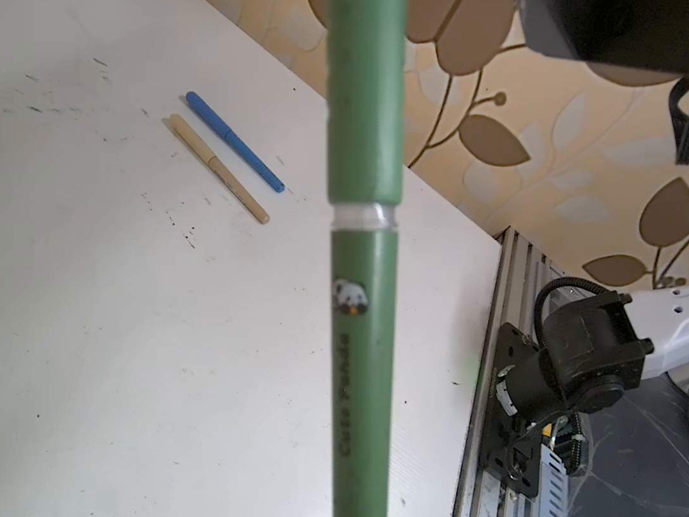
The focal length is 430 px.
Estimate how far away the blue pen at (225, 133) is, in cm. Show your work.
True span ~ 14.1 cm
Edge pixels: (186, 94), (283, 191)
Apparent span = sqrt((283 - 186)**2 + (191 - 94)**2) = 137 px
Depth = focal length * true span / apparent span = 430 * 14.1 / 137 = 44.3 cm
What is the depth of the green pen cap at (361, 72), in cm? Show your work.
True span ~ 1.1 cm
Edge pixels: (329, 72), (402, 72)
Apparent span = 402 - 329 = 73 px
Depth = focal length * true span / apparent span = 430 * 1.1 / 73 = 6.5 cm
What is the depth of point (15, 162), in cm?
33.5
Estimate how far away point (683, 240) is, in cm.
61.7
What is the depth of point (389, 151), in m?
0.066
